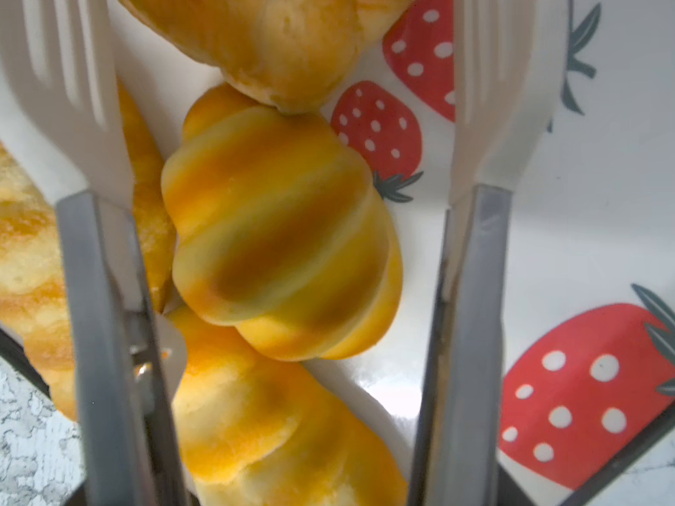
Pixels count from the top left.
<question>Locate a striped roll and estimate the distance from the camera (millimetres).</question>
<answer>(278, 224), 111 mm</answer>
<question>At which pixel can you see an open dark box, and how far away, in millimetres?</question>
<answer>I don't see any open dark box in this image.</answer>
